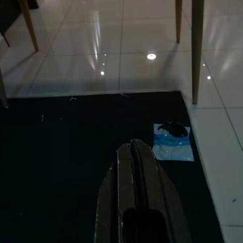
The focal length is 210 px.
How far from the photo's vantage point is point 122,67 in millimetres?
1337

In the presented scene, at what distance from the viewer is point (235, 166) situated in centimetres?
84.6

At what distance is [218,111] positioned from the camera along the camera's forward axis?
1039 millimetres

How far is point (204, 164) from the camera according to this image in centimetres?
85.6

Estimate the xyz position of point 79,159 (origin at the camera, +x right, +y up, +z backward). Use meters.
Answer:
(-0.181, -0.164, -0.894)

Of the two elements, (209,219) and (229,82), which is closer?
(209,219)

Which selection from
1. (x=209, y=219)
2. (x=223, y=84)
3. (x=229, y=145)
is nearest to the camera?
(x=209, y=219)

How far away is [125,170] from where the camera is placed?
84 millimetres

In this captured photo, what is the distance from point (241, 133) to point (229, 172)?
0.719 ft

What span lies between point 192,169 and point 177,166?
0.186 ft

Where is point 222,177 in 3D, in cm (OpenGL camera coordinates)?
(39.4, -21.8, -82.1)

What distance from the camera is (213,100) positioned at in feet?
3.580

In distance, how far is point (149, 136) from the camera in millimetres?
954

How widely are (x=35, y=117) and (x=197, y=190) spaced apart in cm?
84.0

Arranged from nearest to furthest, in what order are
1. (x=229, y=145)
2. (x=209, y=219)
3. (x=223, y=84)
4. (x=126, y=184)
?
(x=126, y=184) < (x=209, y=219) < (x=229, y=145) < (x=223, y=84)

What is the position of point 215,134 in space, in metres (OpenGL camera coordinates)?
(0.428, -0.058, -0.952)

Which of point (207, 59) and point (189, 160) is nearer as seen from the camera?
point (189, 160)

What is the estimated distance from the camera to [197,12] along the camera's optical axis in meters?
0.814

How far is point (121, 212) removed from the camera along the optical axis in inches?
2.71

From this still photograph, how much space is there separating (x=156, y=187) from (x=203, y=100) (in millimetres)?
1115

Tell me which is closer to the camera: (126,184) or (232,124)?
(126,184)

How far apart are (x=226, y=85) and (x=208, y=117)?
0.277 meters

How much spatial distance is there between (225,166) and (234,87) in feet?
1.677
